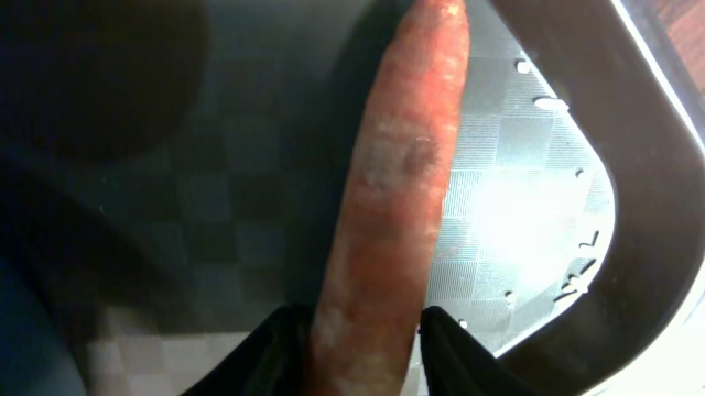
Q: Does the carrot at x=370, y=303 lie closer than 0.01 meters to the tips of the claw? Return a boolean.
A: false
